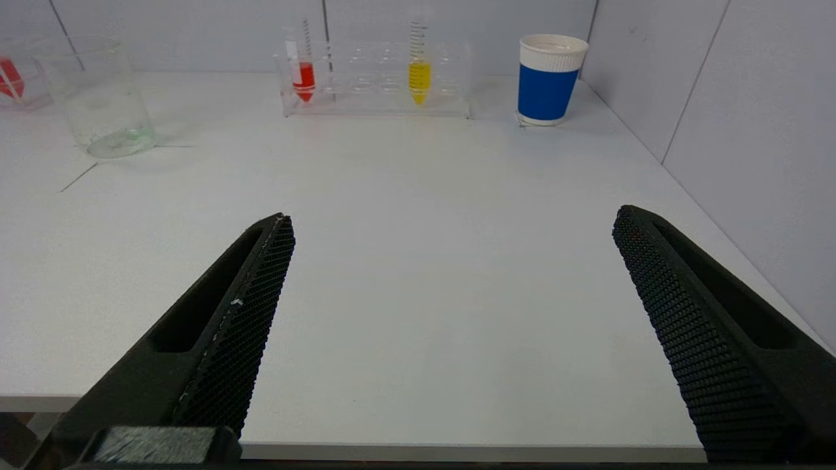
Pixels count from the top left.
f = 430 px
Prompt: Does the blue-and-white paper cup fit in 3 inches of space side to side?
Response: Yes

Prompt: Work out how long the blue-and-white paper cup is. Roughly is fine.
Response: Around 4 inches

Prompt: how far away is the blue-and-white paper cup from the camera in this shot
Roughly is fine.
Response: Around 18 inches

